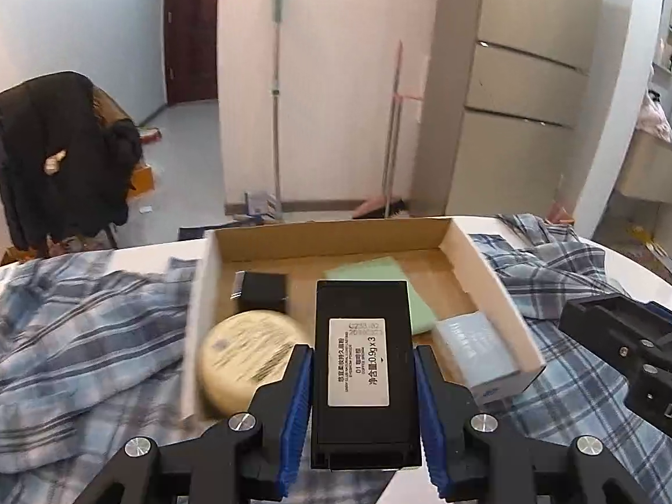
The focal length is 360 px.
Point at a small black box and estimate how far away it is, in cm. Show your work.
Position in the image: (262, 292)
Edge pixels: (237, 291), (287, 293)
Span in the image = sqrt((287 - 237)**2 + (293 - 291)**2) = 50 px
True span ~ 3.9 cm
Distance from the camera = focal length * true span / span in the image = 360 * 3.9 / 50 = 28.1 cm
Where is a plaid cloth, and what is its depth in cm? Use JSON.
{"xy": [73, 335], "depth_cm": 21.1}
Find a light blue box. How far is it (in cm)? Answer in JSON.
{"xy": [472, 347], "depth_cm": 25.4}
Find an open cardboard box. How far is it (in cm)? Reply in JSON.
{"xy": [328, 234], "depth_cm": 32.9}
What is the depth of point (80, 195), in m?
0.975
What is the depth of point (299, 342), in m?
0.210
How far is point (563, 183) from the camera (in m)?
1.597
